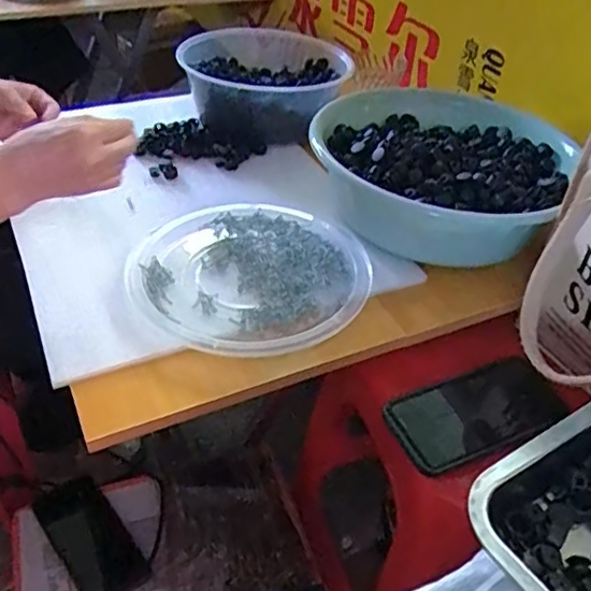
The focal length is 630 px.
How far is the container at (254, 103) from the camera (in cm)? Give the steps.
Endpoints: (178, 64), (354, 64)
True size ≈ 24.3 cm
Size in pixels = 354 − 178 = 176 px
Distance = focal length × true size / size in pixels = 630 × 24.3 / 176 = 87.0 cm
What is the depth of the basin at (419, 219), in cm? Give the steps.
Endpoints: (307, 134), (560, 206)
True size ≈ 30.8 cm
Size in pixels = √((560 − 307)² + (206 − 134)²) = 263 px
Distance = focal length × true size / size in pixels = 630 × 30.8 / 263 = 73.8 cm
